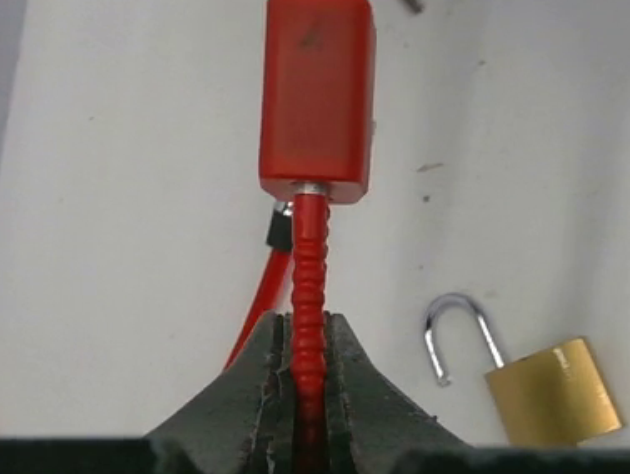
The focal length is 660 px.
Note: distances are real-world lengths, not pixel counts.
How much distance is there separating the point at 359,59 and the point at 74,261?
47.4 centimetres

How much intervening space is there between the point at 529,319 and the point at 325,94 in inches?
8.90

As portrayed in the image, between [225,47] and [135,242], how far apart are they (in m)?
0.156

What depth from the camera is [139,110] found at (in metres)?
0.499

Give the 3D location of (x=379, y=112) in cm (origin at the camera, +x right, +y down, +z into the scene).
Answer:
(3.5, -6.9, 36.4)

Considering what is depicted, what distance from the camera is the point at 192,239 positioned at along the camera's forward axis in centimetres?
44.7

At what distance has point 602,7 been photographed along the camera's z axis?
0.968ft

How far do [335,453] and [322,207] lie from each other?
4.5 centimetres

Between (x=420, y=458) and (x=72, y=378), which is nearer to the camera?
(x=420, y=458)

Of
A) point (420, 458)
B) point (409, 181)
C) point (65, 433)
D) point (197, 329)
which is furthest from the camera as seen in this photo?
point (65, 433)

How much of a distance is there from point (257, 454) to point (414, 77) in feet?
1.009

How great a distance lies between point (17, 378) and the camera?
1.861ft

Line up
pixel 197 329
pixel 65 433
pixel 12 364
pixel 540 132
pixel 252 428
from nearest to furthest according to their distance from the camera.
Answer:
pixel 252 428, pixel 540 132, pixel 197 329, pixel 65 433, pixel 12 364

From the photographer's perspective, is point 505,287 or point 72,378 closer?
point 505,287

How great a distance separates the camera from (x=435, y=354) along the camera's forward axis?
325 mm

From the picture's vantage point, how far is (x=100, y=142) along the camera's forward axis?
1.728ft

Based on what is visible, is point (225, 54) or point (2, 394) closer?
point (225, 54)

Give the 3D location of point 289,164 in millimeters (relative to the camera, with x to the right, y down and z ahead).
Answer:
(-4, -11, 104)

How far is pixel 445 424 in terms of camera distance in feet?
1.044

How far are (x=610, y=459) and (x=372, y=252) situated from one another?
0.323 metres

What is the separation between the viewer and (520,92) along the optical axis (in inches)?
12.38

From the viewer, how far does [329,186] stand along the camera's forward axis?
0.107 m

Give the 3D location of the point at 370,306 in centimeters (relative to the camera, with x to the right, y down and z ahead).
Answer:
(3.0, 3.7, 35.3)
